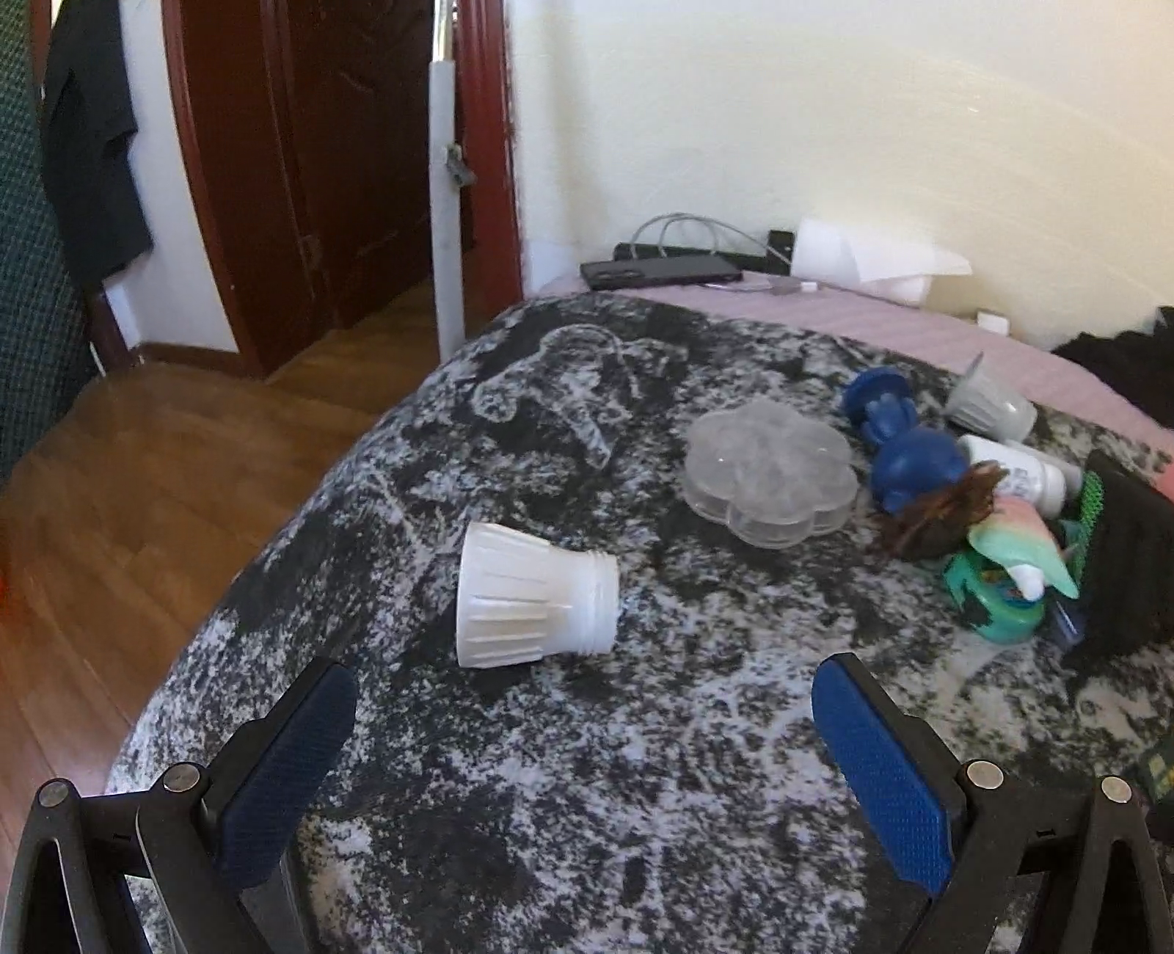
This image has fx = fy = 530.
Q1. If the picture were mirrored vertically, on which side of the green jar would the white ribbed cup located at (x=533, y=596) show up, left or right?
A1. left

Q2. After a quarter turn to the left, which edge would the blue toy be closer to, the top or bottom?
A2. top

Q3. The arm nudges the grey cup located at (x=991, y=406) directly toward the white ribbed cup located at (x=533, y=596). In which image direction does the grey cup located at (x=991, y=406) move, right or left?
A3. left

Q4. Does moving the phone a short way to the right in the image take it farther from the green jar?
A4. no

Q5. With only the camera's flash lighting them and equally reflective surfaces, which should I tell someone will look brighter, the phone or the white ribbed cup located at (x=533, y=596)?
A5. the white ribbed cup

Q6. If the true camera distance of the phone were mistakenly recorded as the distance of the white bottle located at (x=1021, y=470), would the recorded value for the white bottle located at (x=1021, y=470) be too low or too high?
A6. too high

